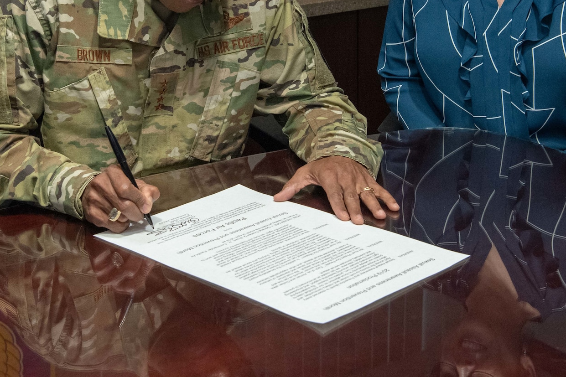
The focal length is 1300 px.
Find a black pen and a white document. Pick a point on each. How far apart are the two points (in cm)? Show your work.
Black pen: pixel (123, 163), depth ≈ 156.2 cm
White document: pixel (286, 254), depth ≈ 145.3 cm
Difference across the image ≈ 22.0 cm
Depth difference = 156.2 − 145.3 = 10.9 cm
Straight-line distance = √(difference across the image² + depth difference²) = √(22.0² + 10.9²) = 24.6 cm
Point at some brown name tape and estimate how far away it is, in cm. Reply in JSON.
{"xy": [93, 54], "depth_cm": 173.7}
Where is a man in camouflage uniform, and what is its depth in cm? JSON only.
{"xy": [149, 55], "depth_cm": 177.9}
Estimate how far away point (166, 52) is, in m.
1.780
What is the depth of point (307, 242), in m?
1.485
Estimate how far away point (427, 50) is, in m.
2.057
